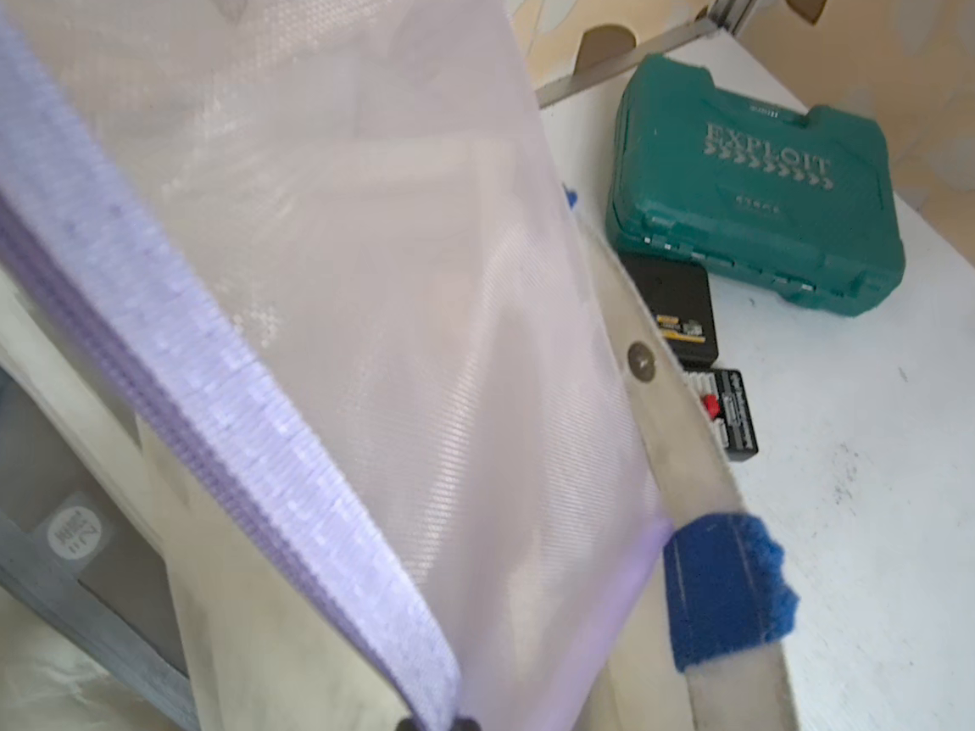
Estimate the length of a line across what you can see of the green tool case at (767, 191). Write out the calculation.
True span ≈ 24.1 cm
Endpoints: (615, 146), (897, 230)
Apparent span = √((897 − 615)² + (230 − 146)²) = 294 px
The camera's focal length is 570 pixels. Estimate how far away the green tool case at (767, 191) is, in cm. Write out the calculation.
Depth = focal length × true span ÷ apparent span = 570 × 24.1 ÷ 294 = 46.7 cm
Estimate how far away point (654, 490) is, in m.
0.191
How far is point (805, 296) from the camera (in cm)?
48.0
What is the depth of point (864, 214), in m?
0.474
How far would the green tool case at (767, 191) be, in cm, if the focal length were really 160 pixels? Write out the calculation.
Depth = focal length × true span ÷ apparent span = 160 × 24.1 ÷ 294 = 13.1 cm
